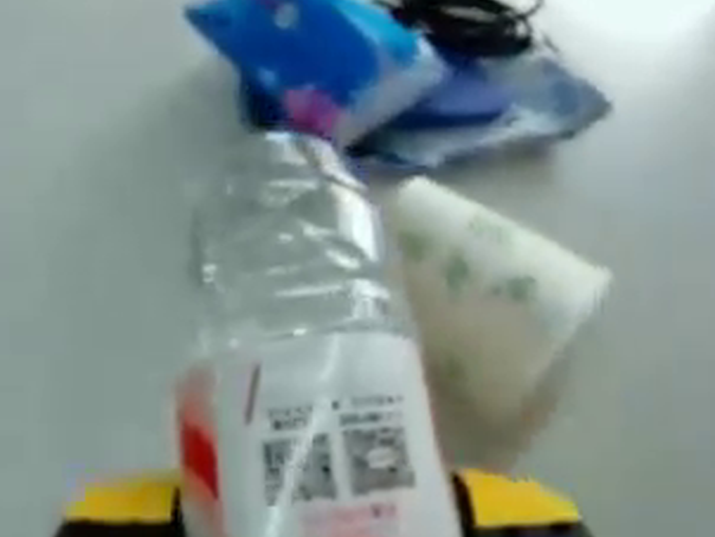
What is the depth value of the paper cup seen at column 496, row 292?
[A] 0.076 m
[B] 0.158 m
B
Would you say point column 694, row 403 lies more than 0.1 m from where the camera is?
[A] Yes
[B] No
A
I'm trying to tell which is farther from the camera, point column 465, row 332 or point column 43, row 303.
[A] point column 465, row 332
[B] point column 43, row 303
B
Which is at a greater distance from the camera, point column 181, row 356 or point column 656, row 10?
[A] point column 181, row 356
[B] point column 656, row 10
B
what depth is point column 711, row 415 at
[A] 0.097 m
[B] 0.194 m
B
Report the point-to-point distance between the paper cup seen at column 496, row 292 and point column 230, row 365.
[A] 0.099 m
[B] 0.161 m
A
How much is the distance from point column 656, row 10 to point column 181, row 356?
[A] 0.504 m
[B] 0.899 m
A
